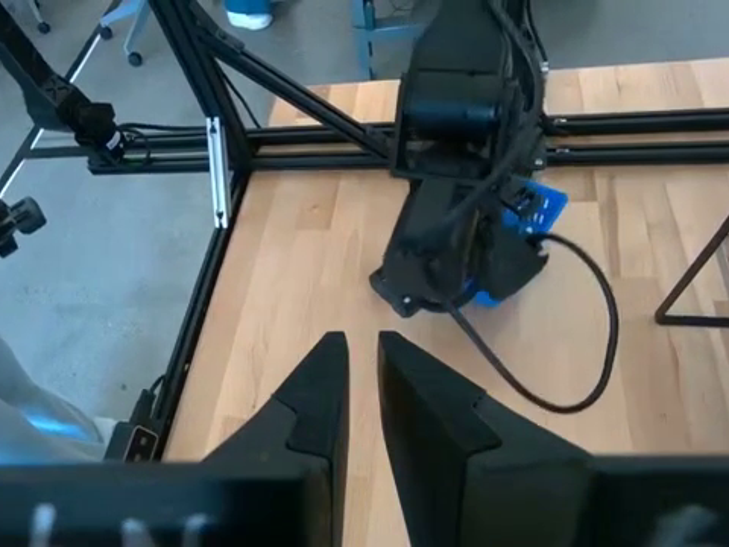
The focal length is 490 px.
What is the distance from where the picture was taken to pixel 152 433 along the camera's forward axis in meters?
0.516

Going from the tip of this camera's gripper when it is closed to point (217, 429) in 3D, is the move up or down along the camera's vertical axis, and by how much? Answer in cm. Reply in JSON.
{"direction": "down", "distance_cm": 15.9}

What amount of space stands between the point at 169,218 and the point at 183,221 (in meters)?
0.068

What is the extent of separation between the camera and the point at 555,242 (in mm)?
605

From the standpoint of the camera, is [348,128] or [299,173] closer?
[348,128]

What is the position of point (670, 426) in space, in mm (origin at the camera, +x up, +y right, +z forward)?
(-145, 288, 487)

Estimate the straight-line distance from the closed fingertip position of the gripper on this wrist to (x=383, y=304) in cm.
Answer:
48.4

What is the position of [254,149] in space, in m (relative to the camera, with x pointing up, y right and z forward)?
(0.195, -0.175, 0.749)

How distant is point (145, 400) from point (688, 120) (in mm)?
747

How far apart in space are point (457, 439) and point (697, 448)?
1.718 ft

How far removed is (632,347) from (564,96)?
38.0 cm

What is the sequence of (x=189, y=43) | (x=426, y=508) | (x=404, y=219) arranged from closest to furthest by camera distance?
(x=426, y=508) → (x=404, y=219) → (x=189, y=43)

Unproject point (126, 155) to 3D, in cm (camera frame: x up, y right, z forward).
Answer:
(20.2, -40.7, 79.0)

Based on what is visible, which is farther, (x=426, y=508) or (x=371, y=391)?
(x=371, y=391)

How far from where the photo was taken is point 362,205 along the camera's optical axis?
2.221 ft

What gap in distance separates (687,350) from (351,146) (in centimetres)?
48.6

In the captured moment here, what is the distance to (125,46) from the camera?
246.0 centimetres

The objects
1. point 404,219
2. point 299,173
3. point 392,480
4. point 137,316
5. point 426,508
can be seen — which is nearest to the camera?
point 426,508

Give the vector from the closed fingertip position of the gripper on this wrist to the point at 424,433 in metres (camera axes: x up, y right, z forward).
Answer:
(-0.007, 0.010, -0.034)

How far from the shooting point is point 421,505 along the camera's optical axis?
7.9 centimetres

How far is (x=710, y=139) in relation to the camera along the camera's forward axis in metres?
0.643

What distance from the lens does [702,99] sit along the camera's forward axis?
680 mm

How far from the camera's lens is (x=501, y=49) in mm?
319

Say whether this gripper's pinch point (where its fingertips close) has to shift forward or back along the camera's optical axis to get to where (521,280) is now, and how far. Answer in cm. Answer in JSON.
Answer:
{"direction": "forward", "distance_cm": 31.7}

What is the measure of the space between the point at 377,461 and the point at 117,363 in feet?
4.239

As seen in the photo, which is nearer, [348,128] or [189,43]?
[189,43]

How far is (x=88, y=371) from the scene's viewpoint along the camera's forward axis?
150.1cm
